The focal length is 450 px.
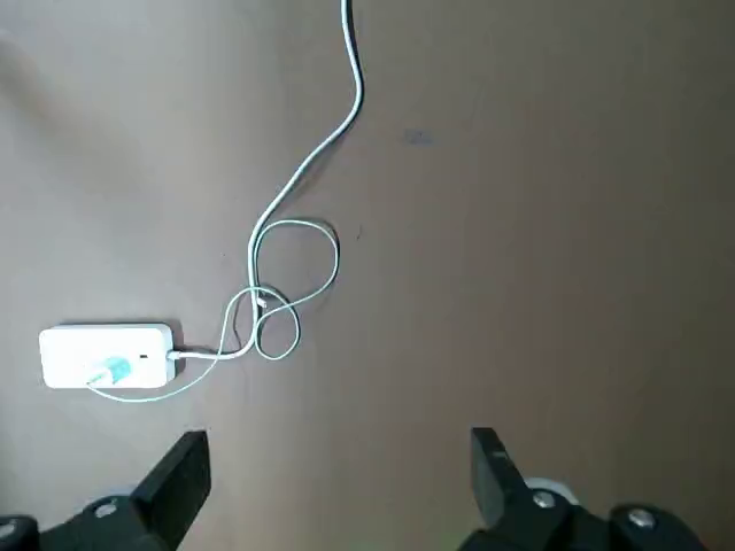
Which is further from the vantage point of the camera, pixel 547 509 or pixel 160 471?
pixel 160 471

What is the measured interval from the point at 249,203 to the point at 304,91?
16.9 cm

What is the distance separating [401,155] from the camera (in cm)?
60.2

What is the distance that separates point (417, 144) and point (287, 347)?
33.8 centimetres

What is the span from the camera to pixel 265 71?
594mm

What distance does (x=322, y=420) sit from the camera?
2.156 ft

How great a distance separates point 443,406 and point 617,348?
0.259m

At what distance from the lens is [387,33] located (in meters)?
0.582

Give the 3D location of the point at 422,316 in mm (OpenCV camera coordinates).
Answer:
(75, 55, 631)

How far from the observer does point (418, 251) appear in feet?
2.030

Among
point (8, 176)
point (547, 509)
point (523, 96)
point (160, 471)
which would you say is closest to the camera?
point (547, 509)

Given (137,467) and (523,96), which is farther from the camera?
(137,467)

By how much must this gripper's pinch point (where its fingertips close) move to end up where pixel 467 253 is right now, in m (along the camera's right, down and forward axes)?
(0.145, -0.088, 0.460)

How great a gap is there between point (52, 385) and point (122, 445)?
135 mm

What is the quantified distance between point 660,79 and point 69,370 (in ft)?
2.959

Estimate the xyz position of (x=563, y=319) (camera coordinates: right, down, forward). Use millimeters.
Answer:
(273, 59, 623)

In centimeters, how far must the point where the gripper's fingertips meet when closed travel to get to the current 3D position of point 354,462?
55.5

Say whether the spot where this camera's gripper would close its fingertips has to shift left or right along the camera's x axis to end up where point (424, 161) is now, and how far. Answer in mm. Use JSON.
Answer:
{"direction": "right", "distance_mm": 83}

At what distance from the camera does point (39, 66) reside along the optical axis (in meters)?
0.604

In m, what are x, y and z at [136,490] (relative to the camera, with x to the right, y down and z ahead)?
(-0.056, 0.052, 0.107)

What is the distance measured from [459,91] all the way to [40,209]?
61.0 centimetres

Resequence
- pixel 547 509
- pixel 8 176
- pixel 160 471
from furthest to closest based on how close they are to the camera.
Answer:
pixel 8 176 → pixel 160 471 → pixel 547 509

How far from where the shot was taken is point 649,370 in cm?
62.7

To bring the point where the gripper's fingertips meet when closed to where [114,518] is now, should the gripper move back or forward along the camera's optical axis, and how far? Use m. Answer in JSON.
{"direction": "back", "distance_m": 0.063}

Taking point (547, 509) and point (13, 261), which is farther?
point (13, 261)

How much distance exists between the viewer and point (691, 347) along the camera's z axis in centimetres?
62.1

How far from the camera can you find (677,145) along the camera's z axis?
586mm
